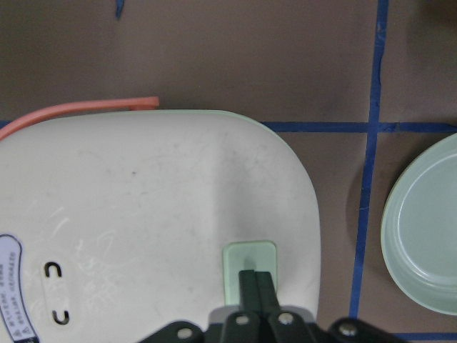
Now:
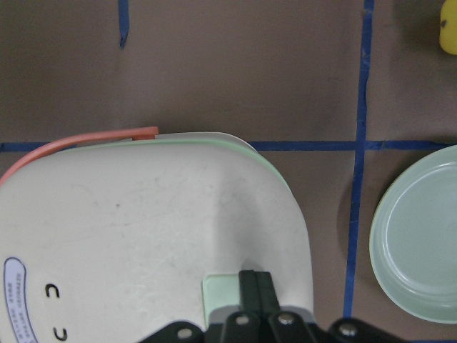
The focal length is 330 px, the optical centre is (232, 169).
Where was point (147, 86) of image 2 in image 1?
[145, 60]
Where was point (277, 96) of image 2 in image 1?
[285, 73]
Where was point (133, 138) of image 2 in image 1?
[131, 109]
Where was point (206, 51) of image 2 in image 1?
[209, 23]
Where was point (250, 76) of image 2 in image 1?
[257, 50]
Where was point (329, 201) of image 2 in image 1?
[338, 187]
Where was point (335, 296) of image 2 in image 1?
[342, 287]
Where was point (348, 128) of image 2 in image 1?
[360, 109]
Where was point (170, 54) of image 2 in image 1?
[170, 25]
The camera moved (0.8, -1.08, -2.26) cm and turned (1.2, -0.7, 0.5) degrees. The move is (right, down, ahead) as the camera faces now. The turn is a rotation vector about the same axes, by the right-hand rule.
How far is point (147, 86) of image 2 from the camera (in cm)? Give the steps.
Same point in image 1: (145, 60)
Lens distortion: small
With the camera's turn undone = (145, 60) rotated by (-1.2, 0.7, -0.5) degrees = (149, 69)
Parallax in y = 69 - 86 = -17 px
Pixels from centre = 69 - 169 = -100 px
Depth = (focal length · move down - pixels from centre · move ahead) / parallax = (330 · (-1.08) - (-100) · (-2.26)) / (-17) = (-356.4 - 226) / (-17) = -582.4 / (-17) = 34.3 cm
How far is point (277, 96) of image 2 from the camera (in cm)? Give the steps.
Same point in image 1: (285, 73)
Lens distortion: small
With the camera's turn undone = (285, 73) rotated by (-1.2, 0.7, -0.5) degrees = (288, 80)
Parallax in y = 80 - 96 = -16 px
Pixels from centre = 80 - 169 = -89 px
Depth = (focal length · move down - pixels from centre · move ahead) / parallax = (330 · (-1.08) - (-89) · (-2.26)) / (-16) = (-356.4 - 201.14) / (-16) = -557.54 / (-16) = 34.8 cm
